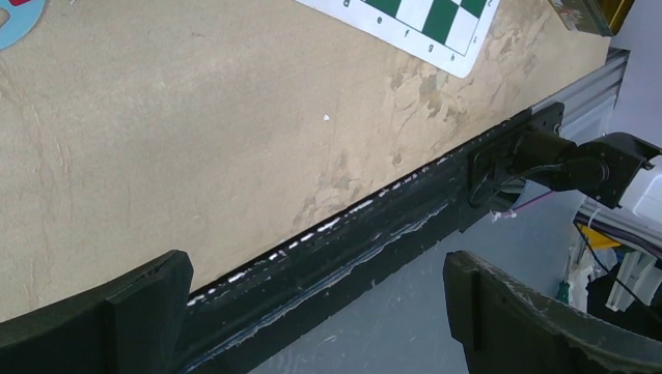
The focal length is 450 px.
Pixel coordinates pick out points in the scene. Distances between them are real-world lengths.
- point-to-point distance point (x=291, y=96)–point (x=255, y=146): 1.8 inches.
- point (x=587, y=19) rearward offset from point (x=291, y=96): 6.4 inches.
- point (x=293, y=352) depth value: 17.6 inches.
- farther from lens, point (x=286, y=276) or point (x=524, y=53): Point (x=524, y=53).
